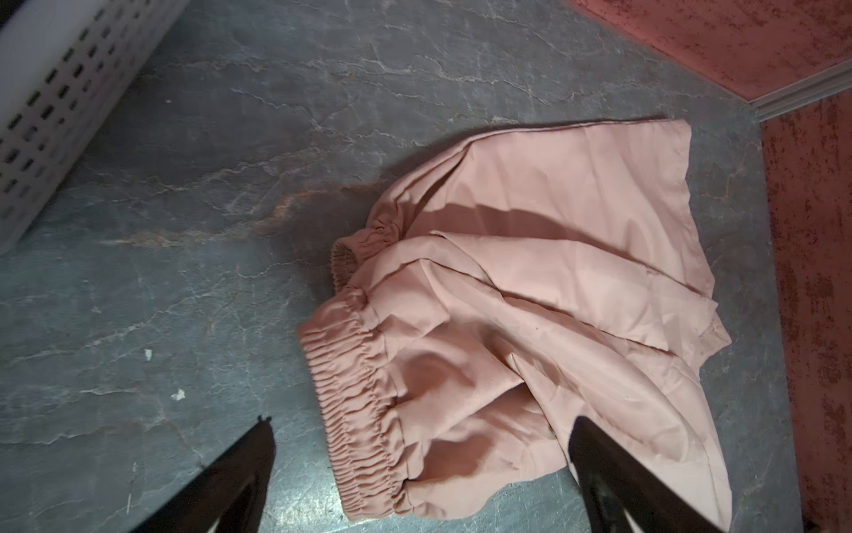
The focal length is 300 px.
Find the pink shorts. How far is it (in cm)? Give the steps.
Pixel: (530, 300)
Endpoints: (513, 129), (515, 482)
Apparent size = sqrt((515 - 513)^2 + (482 - 129)^2) = 353 px
Actual size: about 28.5 cm
Distance from the camera = focal length * actual size / apparent size = 300 * 28.5 / 353 = 24.2 cm
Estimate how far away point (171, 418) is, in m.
0.182
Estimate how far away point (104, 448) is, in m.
0.169
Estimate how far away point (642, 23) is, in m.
0.433
